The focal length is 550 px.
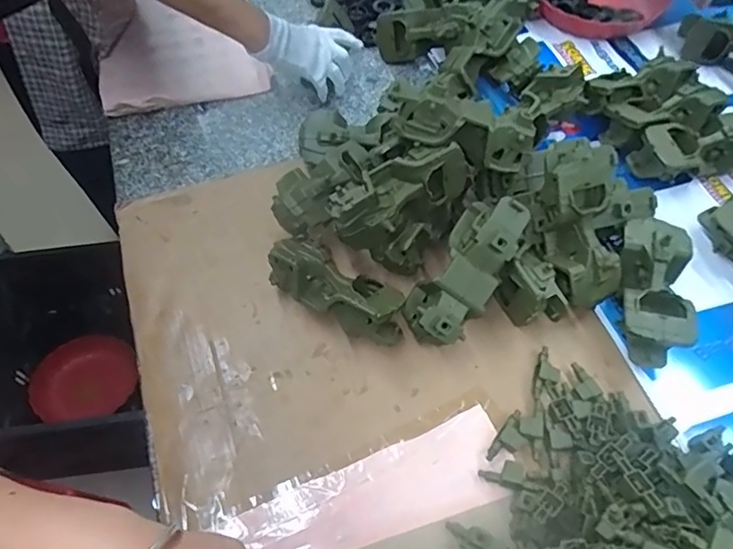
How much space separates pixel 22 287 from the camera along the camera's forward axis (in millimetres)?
1151

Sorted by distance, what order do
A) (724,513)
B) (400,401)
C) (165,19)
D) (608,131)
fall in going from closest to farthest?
1. (724,513)
2. (400,401)
3. (608,131)
4. (165,19)

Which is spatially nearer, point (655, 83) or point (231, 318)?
point (231, 318)

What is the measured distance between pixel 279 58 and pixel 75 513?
69.4 centimetres

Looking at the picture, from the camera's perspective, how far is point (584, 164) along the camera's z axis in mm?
630

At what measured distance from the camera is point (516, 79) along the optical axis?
828 millimetres

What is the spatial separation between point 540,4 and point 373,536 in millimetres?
887

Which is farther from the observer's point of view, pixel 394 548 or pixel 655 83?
pixel 655 83

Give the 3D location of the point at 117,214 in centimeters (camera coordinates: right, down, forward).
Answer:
(-34.6, -8.3, 74.7)

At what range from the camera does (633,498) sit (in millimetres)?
532

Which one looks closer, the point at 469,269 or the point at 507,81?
the point at 469,269

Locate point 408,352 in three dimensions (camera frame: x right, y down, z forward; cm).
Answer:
(5.0, 9.7, 67.4)

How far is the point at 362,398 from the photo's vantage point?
638 millimetres

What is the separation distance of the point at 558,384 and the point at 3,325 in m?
1.119

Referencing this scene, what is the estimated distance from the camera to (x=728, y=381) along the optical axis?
65.5 cm

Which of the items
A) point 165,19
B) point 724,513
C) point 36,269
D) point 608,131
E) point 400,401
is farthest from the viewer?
point 36,269

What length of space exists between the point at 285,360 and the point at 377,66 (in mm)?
565

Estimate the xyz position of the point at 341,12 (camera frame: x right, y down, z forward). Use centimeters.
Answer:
(-4.3, -43.2, 91.8)

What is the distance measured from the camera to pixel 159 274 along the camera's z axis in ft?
2.356

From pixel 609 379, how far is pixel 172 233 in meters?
0.591

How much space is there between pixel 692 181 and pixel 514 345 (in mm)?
382

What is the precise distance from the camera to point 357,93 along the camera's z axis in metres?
0.913

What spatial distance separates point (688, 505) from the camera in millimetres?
530
